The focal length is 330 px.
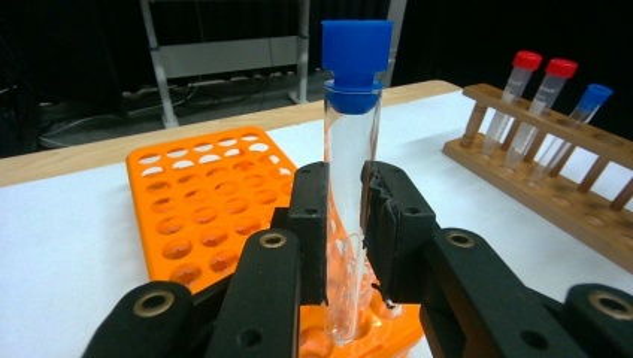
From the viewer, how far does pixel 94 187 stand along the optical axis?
1.017ft

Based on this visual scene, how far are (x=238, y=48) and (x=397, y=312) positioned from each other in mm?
1691

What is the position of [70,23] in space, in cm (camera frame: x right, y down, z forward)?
(-97.2, -62.0, 127.2)

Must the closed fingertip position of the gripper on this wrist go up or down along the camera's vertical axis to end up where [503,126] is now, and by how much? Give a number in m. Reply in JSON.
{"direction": "up", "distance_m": 0.064}

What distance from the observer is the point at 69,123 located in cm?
162.3

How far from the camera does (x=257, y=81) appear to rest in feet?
7.23

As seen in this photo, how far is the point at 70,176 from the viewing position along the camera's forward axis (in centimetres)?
32.0

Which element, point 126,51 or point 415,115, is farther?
point 126,51

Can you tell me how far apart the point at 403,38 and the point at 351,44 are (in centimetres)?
157.1

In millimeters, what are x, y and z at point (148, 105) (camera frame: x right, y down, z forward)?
(-958, -425, 1838)

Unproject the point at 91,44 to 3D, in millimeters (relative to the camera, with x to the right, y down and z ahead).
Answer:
(-907, -547, 1296)

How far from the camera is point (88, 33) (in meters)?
1.27

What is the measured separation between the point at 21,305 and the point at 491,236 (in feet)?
1.19

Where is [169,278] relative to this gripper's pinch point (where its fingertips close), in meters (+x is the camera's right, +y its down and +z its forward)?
(-0.091, 0.047, 0.066)

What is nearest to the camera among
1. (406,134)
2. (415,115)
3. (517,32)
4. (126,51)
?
(406,134)

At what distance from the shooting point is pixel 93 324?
0.669ft

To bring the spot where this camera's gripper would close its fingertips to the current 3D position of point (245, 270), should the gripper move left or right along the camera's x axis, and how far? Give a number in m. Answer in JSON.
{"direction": "left", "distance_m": 0.023}

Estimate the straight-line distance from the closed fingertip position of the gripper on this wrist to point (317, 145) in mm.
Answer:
288

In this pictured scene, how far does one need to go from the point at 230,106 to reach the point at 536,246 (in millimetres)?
1802

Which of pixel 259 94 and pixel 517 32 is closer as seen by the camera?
pixel 517 32

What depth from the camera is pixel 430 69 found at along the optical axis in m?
1.36

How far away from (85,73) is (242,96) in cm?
81.6

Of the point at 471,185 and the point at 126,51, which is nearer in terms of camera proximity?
the point at 471,185

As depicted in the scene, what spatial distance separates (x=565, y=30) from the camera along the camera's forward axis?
0.87 m

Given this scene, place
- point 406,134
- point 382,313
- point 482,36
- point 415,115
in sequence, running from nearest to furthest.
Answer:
1. point 382,313
2. point 406,134
3. point 415,115
4. point 482,36

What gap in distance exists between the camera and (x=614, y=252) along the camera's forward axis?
27.3 cm
